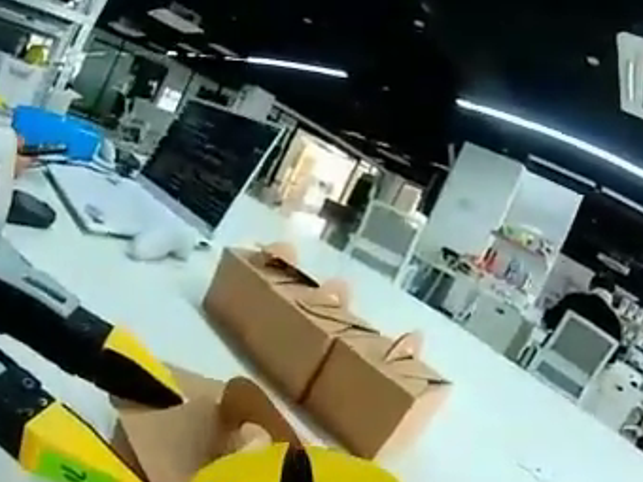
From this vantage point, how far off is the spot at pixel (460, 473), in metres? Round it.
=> 0.36 metres
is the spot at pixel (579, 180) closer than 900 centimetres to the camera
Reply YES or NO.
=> YES
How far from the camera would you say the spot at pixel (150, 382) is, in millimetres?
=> 169 millimetres
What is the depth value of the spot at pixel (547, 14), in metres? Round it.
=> 2.09 metres
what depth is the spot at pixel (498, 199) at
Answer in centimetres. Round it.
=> 493 centimetres
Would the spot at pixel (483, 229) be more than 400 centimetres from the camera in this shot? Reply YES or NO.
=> YES
